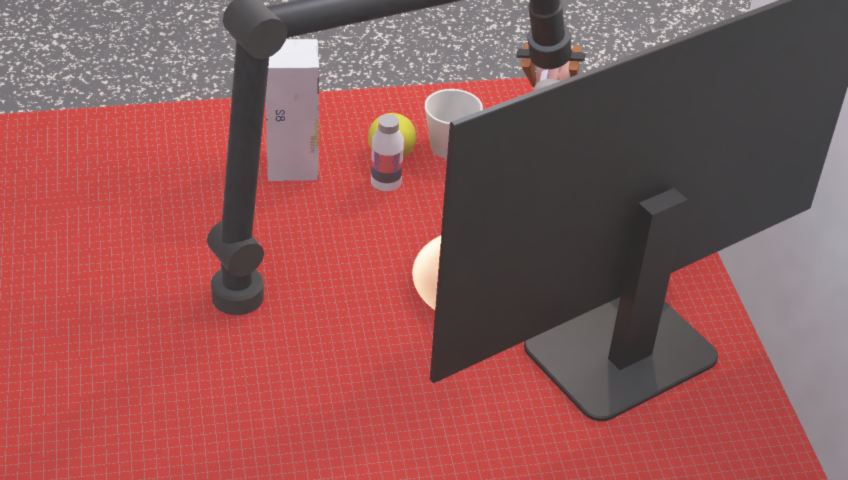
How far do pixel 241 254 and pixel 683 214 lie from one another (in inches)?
22.19

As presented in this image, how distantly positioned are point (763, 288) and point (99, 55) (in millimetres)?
2034

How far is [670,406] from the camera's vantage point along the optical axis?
1846 mm

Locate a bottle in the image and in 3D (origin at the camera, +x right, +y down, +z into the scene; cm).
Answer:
(387, 154), at (-5.3, -12.4, 208.4)

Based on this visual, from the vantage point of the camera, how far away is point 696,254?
186.1 cm

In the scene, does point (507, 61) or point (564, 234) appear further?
point (507, 61)

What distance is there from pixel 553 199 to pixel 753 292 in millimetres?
953

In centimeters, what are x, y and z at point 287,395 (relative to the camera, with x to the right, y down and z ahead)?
(-17.3, 19.7, 182.7)

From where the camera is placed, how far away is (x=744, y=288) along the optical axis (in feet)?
8.169

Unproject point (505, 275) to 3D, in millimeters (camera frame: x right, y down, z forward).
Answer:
(93, 40, 1642)

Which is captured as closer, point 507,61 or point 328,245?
point 328,245

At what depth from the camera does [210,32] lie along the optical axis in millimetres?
3860

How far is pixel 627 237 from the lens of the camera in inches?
68.55

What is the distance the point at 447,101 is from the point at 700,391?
61.9 centimetres

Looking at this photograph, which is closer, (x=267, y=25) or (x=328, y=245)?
(x=267, y=25)

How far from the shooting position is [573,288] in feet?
5.712

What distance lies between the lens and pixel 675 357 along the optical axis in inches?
74.65

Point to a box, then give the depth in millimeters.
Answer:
(293, 112), 2052 millimeters

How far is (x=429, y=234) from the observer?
6.775 ft
